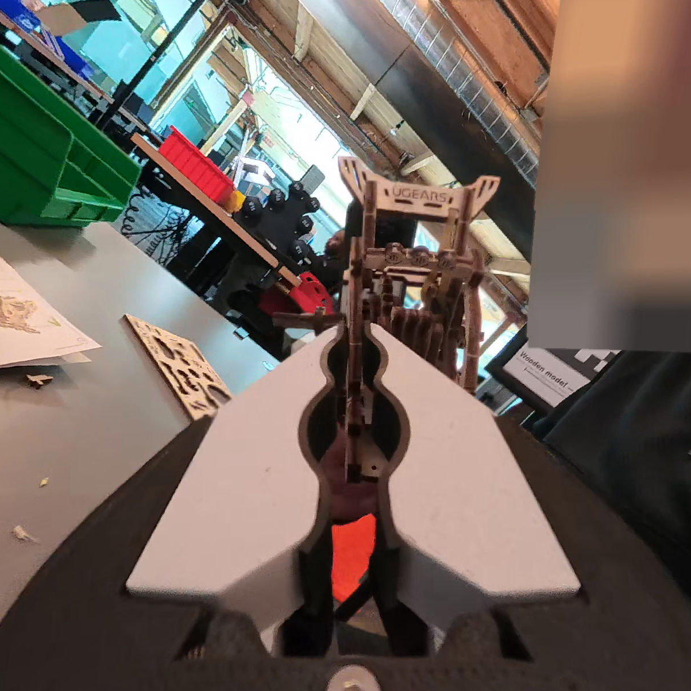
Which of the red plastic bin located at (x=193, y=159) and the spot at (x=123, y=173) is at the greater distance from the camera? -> red plastic bin located at (x=193, y=159)
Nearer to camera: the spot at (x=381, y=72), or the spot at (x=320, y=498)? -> spot at (x=320, y=498)
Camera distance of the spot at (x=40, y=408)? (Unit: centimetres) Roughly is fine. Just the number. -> 25
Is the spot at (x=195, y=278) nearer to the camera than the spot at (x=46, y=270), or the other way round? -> spot at (x=46, y=270)
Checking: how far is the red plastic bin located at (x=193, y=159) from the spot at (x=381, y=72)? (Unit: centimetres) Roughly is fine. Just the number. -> 304
